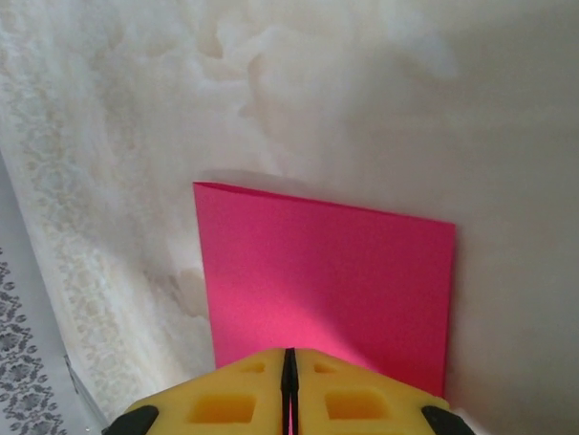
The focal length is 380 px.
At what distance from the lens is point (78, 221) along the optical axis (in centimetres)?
30.2

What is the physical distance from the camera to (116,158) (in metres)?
0.201

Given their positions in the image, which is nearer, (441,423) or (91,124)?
(441,423)

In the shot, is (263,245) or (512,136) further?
(263,245)

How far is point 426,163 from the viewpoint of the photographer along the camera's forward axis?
7.5 cm

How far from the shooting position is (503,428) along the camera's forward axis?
7.8cm

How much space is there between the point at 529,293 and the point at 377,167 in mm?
38

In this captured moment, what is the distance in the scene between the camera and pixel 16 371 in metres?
0.612

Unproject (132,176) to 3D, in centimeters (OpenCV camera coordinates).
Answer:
(-8.0, -2.1, 19.1)

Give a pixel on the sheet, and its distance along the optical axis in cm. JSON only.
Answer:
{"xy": [327, 277], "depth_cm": 10.2}

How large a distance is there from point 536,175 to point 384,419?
47mm

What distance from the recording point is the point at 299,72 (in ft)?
0.303

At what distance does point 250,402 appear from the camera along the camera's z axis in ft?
0.221

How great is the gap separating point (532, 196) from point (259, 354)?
6.2cm

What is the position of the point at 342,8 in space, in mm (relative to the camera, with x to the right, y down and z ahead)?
(11, -44, 79)

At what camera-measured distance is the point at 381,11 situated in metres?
0.073

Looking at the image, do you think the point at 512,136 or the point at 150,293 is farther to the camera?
the point at 150,293
